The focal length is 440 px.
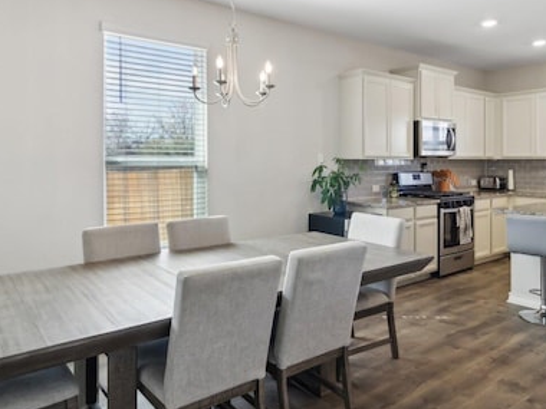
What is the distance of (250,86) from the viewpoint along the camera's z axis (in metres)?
4.10

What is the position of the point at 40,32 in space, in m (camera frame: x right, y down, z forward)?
(-1.64, -1.22, 2.97)

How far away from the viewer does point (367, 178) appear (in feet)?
17.3

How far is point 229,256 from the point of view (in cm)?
266

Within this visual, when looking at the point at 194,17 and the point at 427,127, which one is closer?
the point at 194,17

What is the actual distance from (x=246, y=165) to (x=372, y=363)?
6.66 ft

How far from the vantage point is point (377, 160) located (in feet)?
17.5

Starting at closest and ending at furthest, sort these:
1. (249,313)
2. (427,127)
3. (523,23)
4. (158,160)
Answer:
(249,313), (158,160), (523,23), (427,127)

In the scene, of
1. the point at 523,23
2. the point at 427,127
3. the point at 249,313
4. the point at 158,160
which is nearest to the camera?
the point at 249,313

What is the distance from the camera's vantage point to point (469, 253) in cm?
542

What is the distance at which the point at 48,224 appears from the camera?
10.2 feet

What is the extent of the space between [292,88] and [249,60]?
58 centimetres

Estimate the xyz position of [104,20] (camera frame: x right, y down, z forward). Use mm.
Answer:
(-1295, -1412, 3225)

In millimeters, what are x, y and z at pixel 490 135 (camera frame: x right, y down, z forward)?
(3180, -1020, 6361)

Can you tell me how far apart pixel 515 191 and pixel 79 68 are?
5918mm

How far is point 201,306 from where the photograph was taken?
5.48 feet

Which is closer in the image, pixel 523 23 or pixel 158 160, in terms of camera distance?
pixel 158 160

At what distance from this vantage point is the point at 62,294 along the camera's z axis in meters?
1.95

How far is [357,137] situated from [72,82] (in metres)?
2.91

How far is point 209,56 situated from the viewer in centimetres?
381

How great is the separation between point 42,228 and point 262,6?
263cm

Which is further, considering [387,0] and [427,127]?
[427,127]

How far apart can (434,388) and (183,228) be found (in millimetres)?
1835
